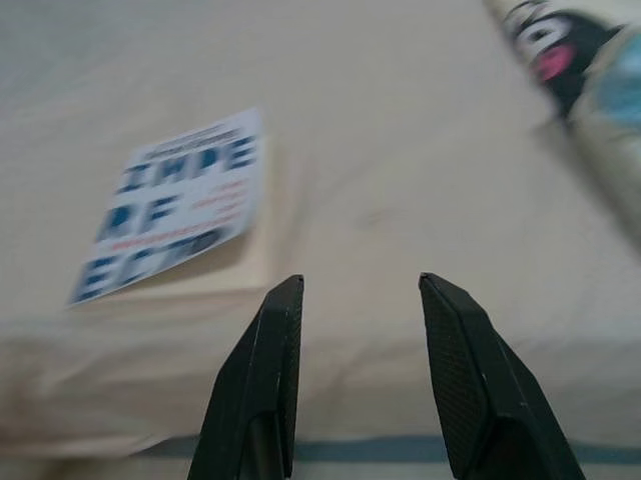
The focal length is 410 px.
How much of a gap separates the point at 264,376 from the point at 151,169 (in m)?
0.364

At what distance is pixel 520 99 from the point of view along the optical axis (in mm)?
456

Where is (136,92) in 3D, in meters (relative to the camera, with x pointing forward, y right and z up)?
(0.513, -0.233, 0.181)

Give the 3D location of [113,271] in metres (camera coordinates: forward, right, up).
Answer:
(0.303, -0.155, -0.027)

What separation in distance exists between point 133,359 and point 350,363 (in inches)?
6.05

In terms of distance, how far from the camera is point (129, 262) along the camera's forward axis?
0.305 meters

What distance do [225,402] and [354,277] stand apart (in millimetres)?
240

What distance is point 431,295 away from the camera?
0.330 ft

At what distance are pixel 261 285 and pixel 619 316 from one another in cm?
24.5

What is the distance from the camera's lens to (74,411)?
32.5cm

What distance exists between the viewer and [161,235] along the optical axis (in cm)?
31.8

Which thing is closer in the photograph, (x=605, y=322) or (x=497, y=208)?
(x=605, y=322)

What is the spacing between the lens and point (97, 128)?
0.464 metres

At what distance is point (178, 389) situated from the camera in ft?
0.986

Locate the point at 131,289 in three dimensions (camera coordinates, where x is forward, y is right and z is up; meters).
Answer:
(0.288, -0.134, -0.039)

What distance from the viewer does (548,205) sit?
34.3cm

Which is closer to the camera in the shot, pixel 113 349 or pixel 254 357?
pixel 254 357

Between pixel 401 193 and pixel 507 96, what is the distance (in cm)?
21.1

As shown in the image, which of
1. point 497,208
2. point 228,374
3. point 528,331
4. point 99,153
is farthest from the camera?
point 99,153

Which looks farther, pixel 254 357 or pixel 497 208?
pixel 497 208

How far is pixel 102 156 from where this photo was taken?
0.425 metres

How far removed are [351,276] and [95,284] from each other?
0.189 meters

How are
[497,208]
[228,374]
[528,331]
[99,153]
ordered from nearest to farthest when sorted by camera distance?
[228,374]
[528,331]
[497,208]
[99,153]
